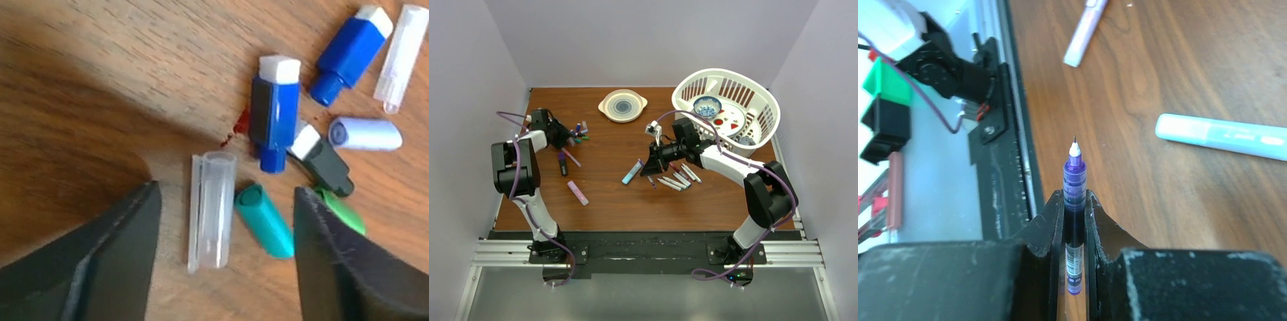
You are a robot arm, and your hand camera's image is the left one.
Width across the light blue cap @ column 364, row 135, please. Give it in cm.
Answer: 1.2 centimeters
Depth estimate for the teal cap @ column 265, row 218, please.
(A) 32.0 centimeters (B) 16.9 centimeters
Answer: (B)
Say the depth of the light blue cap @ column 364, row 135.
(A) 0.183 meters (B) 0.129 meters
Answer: (A)
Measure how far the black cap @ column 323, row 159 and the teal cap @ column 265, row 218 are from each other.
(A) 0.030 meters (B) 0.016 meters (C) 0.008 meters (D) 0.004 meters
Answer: (A)
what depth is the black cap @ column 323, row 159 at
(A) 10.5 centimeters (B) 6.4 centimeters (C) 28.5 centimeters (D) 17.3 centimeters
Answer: (D)
